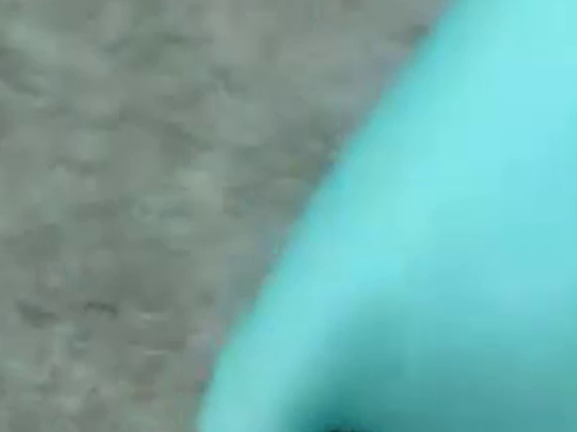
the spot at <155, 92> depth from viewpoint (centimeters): 12.9
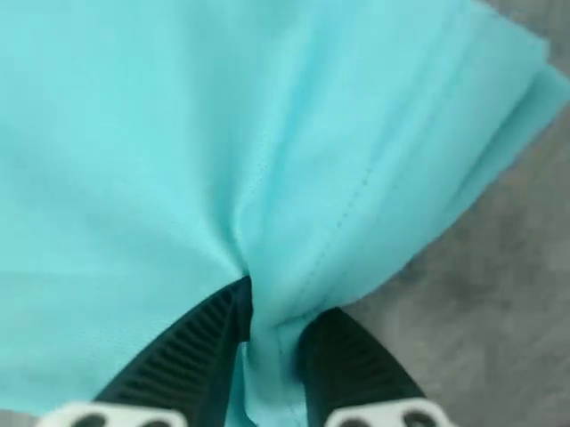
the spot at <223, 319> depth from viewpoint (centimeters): 10.5
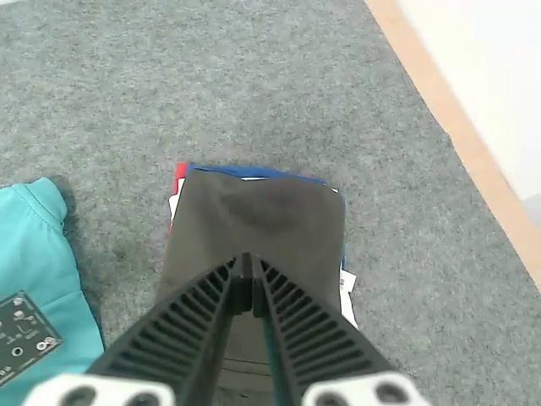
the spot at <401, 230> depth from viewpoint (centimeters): 42.0
